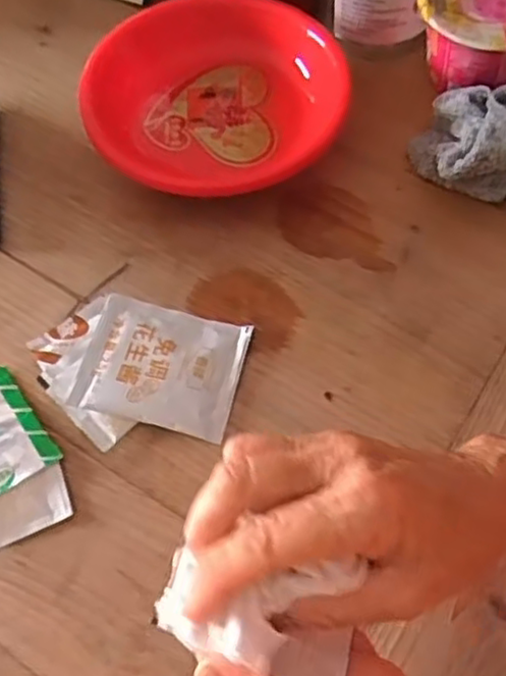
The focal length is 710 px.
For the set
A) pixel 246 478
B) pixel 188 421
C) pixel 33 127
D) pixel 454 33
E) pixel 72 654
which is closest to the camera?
pixel 246 478

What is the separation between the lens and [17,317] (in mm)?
482

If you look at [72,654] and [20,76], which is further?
[20,76]

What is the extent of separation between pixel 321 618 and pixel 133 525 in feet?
0.587

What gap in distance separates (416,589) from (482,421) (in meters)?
0.191

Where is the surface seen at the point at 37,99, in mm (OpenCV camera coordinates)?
(-173, -192, 571)

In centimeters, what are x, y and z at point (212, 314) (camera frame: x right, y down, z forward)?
(-2.6, -1.6, 47.1)

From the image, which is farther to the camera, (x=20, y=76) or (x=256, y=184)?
(x=20, y=76)

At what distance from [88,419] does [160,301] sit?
9.1 centimetres

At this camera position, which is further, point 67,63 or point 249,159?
point 67,63

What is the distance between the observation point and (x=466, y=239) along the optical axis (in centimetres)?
48.5

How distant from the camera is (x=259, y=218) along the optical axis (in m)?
0.502

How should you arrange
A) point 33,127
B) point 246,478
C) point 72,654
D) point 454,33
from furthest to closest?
point 33,127
point 454,33
point 72,654
point 246,478

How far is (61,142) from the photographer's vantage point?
0.550 metres

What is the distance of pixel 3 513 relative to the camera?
419 millimetres

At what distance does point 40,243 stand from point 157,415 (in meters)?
0.165

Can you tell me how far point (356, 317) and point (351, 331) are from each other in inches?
0.44

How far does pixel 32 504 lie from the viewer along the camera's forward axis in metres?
0.422

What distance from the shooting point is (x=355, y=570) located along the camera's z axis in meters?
0.259

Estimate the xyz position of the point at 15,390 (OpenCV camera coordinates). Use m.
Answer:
(-0.147, 0.032, 0.455)

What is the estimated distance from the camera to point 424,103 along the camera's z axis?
54.4cm

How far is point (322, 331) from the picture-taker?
18.13 inches

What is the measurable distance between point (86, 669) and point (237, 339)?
0.658 feet
